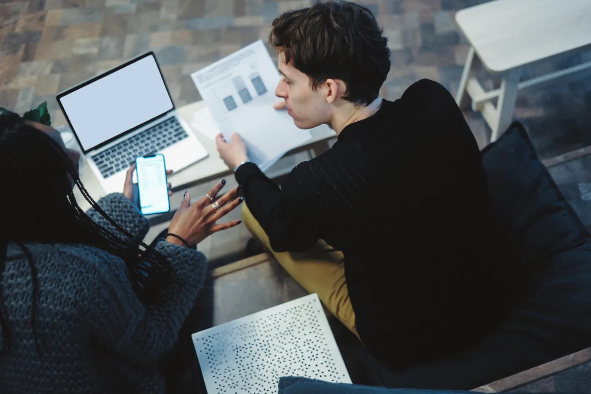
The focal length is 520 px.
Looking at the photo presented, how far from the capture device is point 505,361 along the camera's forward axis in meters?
1.34

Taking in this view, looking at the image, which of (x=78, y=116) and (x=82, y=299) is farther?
(x=78, y=116)

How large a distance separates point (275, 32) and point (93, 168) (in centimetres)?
81

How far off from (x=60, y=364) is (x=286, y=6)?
7.88ft

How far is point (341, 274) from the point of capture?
1.60 metres

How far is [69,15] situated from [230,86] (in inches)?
71.0

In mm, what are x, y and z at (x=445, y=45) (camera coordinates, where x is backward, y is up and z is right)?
(-2752, 796, 792)

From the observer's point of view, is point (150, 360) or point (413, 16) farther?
point (413, 16)

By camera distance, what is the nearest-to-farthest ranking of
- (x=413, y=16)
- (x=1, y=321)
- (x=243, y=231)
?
(x=1, y=321) < (x=243, y=231) < (x=413, y=16)

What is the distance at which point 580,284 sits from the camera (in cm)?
140

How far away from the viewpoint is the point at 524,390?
1.16 meters

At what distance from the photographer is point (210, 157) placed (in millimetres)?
1798

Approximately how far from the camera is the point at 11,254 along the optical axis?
41.5 inches

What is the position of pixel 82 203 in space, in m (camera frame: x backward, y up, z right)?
(-1.75, -0.02, -0.71)

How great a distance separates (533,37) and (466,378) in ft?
4.38

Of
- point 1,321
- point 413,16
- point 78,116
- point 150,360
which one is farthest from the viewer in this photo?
point 413,16

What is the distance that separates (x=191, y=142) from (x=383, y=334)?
36.2 inches

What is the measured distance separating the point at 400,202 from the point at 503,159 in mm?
666

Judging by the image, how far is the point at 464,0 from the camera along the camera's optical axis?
2914mm

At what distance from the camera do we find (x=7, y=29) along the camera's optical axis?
301cm

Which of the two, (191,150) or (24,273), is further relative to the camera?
(191,150)

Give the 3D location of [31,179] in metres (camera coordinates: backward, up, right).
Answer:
(-1.01, 0.03, -0.51)

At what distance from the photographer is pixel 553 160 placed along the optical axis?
185cm
